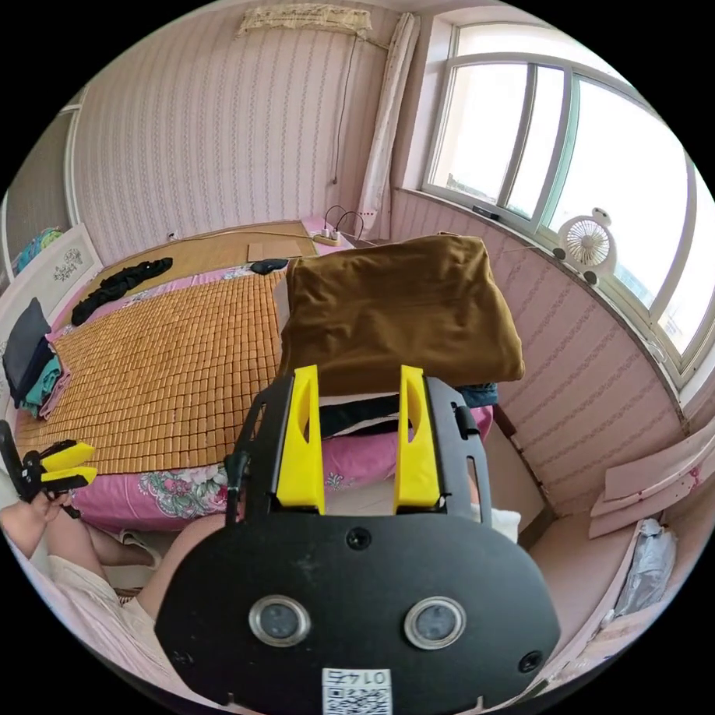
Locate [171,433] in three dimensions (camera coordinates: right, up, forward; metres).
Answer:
(-0.477, -0.188, 0.417)

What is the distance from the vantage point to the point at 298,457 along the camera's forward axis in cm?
6.8

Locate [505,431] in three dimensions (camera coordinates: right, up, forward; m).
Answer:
(0.930, -0.455, 1.130)

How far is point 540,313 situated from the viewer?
0.790m

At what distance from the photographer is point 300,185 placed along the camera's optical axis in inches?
61.32

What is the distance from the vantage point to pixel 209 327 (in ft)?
2.254

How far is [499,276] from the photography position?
0.962 m

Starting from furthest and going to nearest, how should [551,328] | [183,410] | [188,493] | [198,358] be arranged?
[551,328]
[198,358]
[183,410]
[188,493]

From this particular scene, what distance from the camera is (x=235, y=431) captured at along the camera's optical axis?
1.510ft

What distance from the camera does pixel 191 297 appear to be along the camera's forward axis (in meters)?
0.800

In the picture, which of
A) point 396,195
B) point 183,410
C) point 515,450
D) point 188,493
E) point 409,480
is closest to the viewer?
point 409,480

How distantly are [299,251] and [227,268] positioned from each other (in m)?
0.425

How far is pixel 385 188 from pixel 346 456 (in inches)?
80.12

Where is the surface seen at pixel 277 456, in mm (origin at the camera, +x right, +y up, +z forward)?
(-28, -34, 68)

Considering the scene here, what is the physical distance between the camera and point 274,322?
0.739 m

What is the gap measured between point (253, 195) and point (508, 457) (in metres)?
2.746

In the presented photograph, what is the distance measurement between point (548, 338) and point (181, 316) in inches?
63.11

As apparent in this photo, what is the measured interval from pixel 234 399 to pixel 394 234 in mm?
1882

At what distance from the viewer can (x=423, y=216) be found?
139.3 cm

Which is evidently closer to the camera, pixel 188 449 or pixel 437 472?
pixel 437 472

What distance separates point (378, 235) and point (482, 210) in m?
1.041

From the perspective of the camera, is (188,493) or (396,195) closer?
(188,493)
